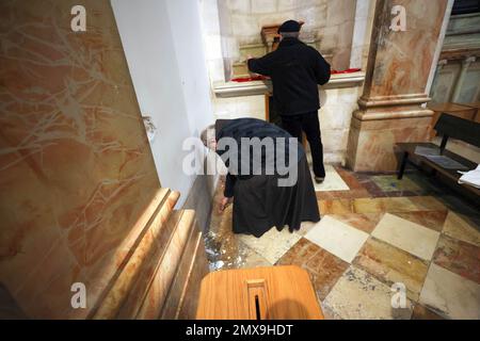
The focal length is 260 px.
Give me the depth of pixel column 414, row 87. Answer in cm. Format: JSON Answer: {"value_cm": 266.3}
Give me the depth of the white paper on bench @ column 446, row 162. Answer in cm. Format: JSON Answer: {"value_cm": 229.5}
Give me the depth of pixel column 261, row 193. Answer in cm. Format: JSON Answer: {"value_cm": 209.3}
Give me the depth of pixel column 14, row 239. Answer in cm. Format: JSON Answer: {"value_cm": 80.4}
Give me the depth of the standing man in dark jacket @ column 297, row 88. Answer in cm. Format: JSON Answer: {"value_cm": 254.4}
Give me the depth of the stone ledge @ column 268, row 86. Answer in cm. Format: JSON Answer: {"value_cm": 297.1}
